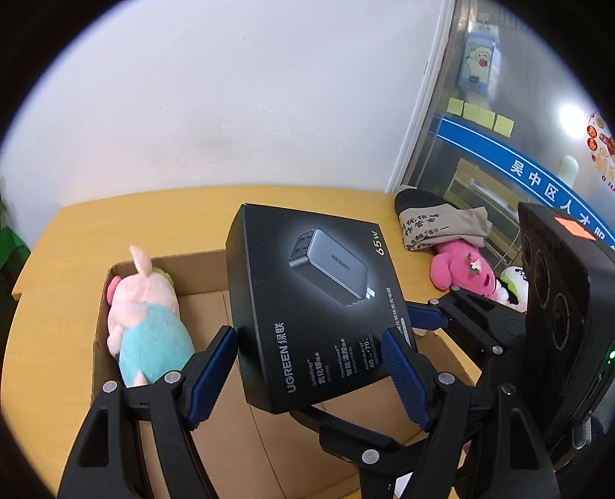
| the spot at pixel (504, 208) depth estimate | 24.3in |
| the spot at pixel (279, 71) camera depth | 19.7in |
| depth separation the spot at pixel (483, 375) to the spot at pixel (405, 128) | 27.8in |
| farther one between the spot at pixel (424, 157) and the spot at pixel (311, 339) | The spot at pixel (424, 157) |
| straight-line distance the spot at pixel (504, 208) to the spot at pixel (483, 375) | 34.0in |
